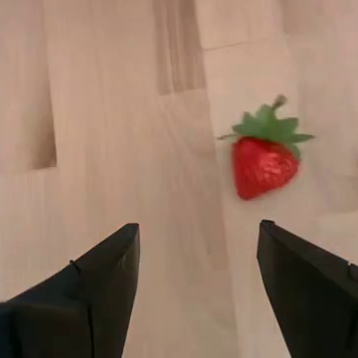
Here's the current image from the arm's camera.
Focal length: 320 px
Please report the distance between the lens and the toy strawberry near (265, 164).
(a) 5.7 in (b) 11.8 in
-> (a)
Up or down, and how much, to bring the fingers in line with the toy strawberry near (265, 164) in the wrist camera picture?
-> Up 0.5 in
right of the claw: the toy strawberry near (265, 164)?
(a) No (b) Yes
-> (b)
